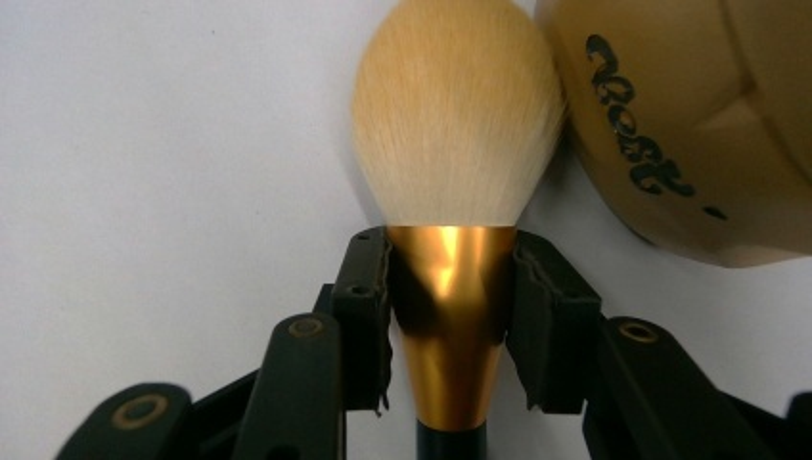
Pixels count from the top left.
> How long is the gold ferrule?
[1] 26cm [2] 14cm [3] 7cm [4] 4cm
[4]
> How far away from the viewer does the makeup brush sit?
[1] 7cm [2] 15cm
[1]
> For a two-finger grasp, how wide is the gold ferrule in centimetres? A rough figure will do.
2cm
